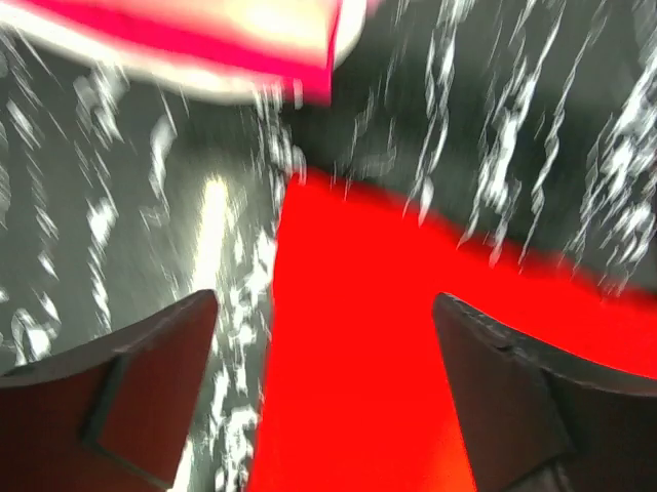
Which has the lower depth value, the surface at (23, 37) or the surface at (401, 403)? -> The surface at (23, 37)
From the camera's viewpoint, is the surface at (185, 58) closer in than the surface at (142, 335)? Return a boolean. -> False
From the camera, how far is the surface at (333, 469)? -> About 360mm
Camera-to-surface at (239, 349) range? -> About 324mm
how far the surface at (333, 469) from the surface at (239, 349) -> About 146mm
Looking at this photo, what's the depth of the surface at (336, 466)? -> About 359mm
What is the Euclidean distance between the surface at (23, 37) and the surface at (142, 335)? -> About 274mm
